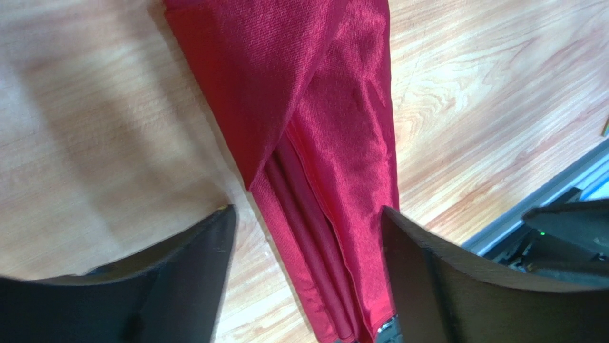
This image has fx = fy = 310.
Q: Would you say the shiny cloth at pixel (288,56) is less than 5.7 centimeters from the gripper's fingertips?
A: No.
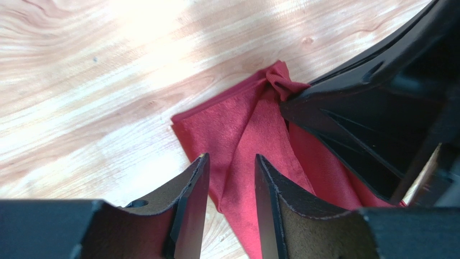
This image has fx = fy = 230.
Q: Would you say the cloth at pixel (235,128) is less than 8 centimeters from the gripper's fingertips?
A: Yes.
